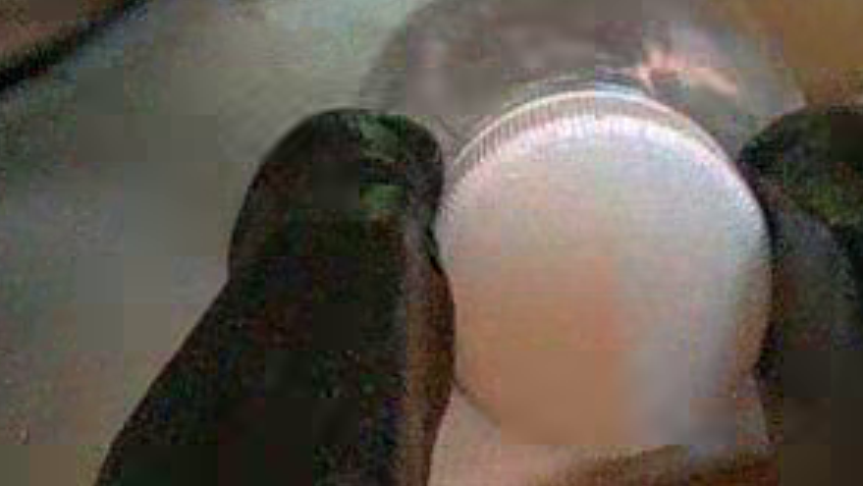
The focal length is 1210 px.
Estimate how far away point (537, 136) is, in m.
0.087
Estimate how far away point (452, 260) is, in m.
0.089
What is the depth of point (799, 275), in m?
0.085
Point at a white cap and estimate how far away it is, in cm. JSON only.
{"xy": [602, 234], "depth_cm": 8.8}
